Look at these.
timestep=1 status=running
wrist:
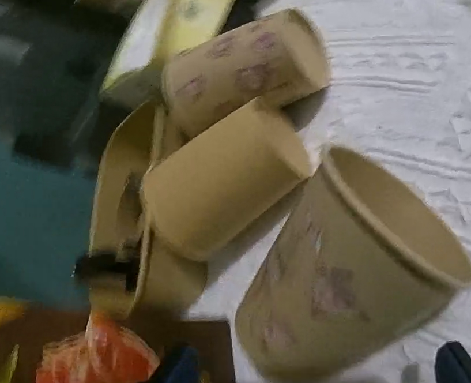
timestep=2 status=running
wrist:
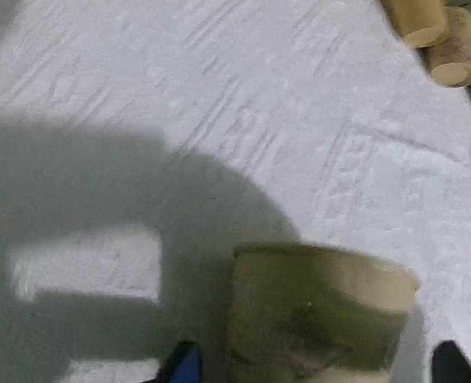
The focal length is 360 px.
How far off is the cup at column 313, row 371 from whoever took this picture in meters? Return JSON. {"estimate_m": 0.09}
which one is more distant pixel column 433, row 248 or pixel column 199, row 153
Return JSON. {"estimate": "pixel column 433, row 248"}
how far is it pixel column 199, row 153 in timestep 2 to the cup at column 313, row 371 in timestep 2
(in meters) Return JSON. {"estimate_m": 0.10}
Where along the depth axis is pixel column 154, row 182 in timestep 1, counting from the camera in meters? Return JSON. {"estimate_m": 0.22}
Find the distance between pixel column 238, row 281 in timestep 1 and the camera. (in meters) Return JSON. {"estimate_m": 0.24}
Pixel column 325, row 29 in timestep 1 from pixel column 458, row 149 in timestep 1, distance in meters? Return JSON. {"estimate_m": 0.14}
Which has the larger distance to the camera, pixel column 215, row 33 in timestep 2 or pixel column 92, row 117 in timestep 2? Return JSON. {"estimate": "pixel column 215, row 33 in timestep 2"}
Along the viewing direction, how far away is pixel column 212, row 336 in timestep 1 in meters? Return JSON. {"estimate_m": 0.22}
